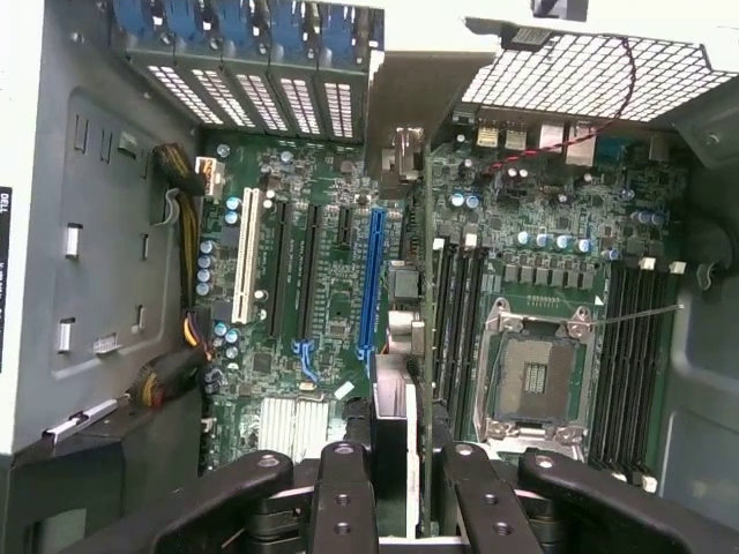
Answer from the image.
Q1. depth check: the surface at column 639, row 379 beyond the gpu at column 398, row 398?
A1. Yep

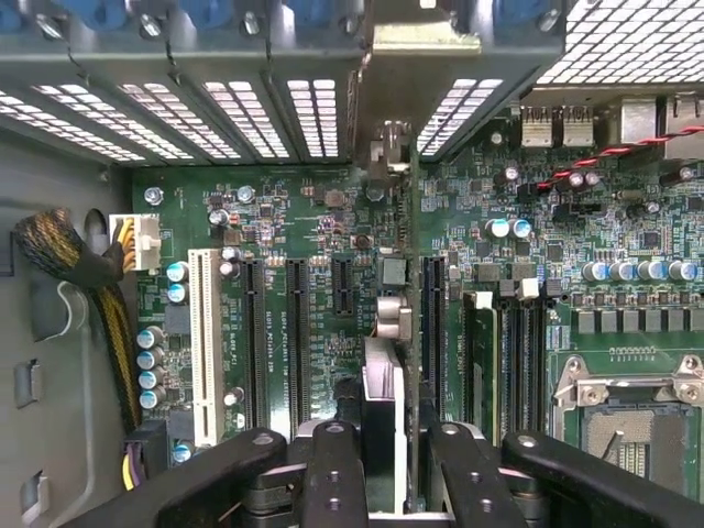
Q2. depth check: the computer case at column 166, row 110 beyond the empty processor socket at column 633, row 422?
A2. Nope

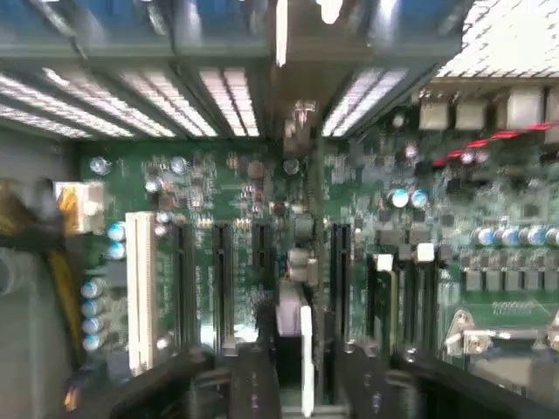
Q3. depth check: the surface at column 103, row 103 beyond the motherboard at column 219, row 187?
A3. Nope

